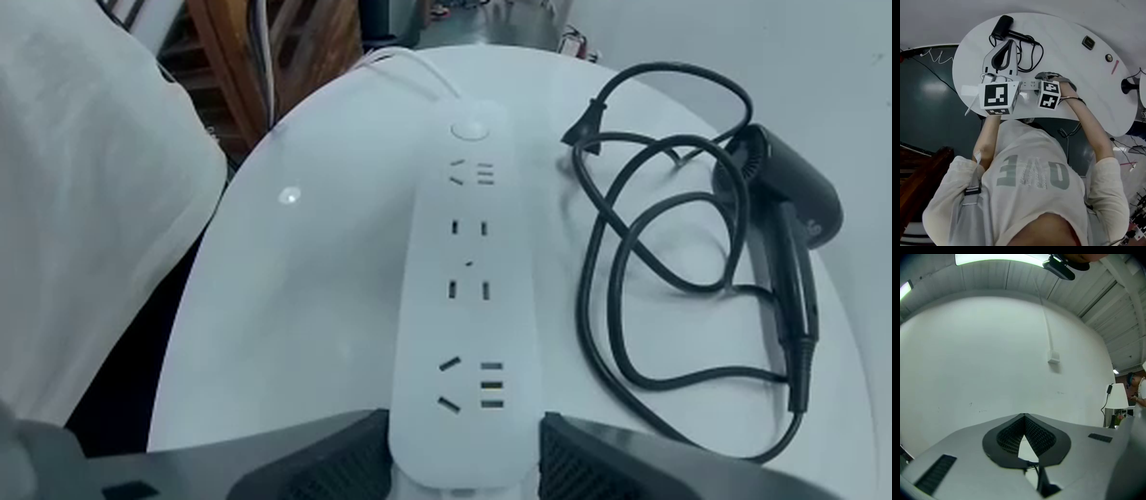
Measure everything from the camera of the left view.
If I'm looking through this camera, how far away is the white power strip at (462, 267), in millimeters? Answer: 107 mm
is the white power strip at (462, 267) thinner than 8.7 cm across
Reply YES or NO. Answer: YES
